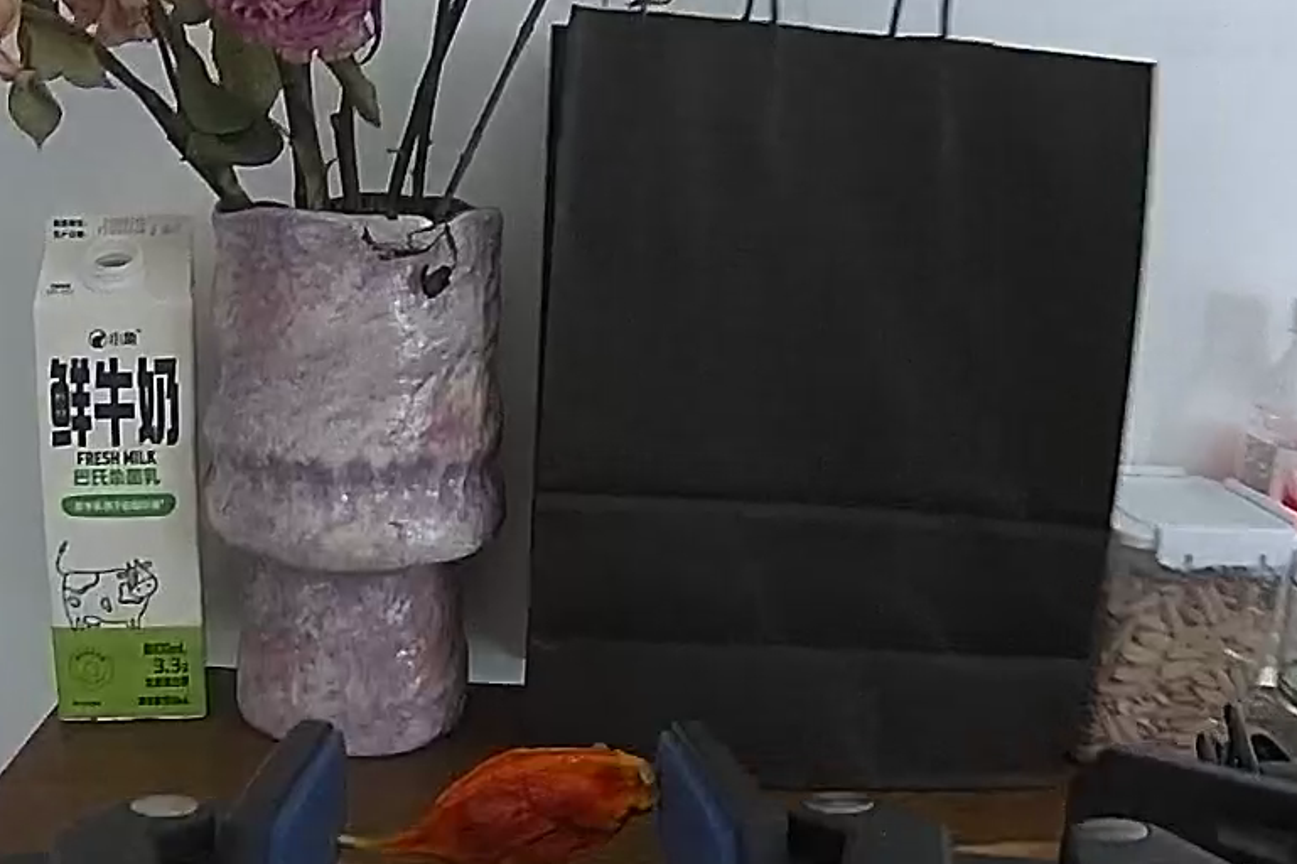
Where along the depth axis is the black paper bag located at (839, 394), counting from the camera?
51.6 cm
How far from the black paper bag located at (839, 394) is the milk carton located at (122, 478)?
31.5 cm
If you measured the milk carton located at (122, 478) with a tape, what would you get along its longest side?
23.6 cm
